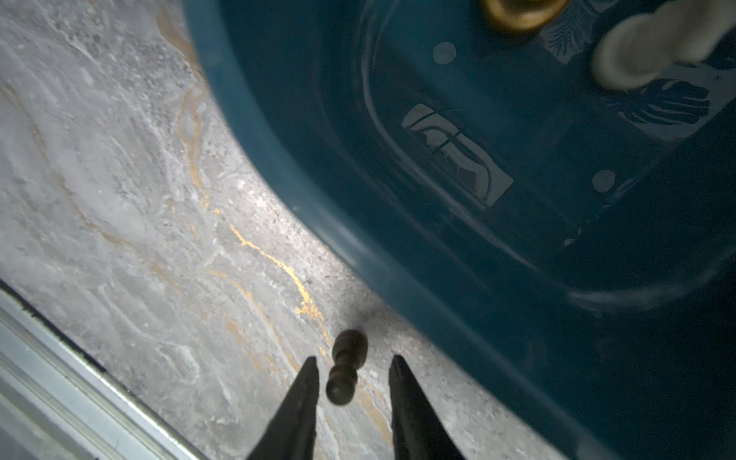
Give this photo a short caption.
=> Gripper above a marbled surface beside a bin
If I'm looking through this camera, how far away is the point at pixel [119, 199]? (Unit: millimeters) Format: JSON
=> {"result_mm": 117}
What is the depth value of the surface at [220, 270]? (Unit: millimeters) Format: JSON
=> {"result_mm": 117}
Let me know how far beyond the surface at [638, 143] the surface at [197, 301] sits along the viewing direction. (Unit: millimeters) Format: JSON
=> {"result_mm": 39}
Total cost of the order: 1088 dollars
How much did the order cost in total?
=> The order cost 1088 dollars in total.
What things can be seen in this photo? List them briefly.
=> teal bin, gold object, whitish object, small dark object, gripper fingers, marbled surface, metal strip
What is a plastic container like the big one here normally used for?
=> It is normally used for holding or carrying things.
